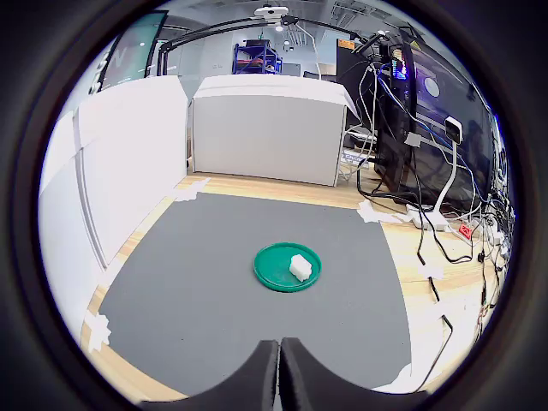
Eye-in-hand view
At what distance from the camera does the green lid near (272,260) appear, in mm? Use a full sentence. In camera coordinates, the green lid near (272,260) has a depth of 314 mm.
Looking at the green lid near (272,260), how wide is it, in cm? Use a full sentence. Edge to edge, the green lid near (272,260) spans 8.4 cm.
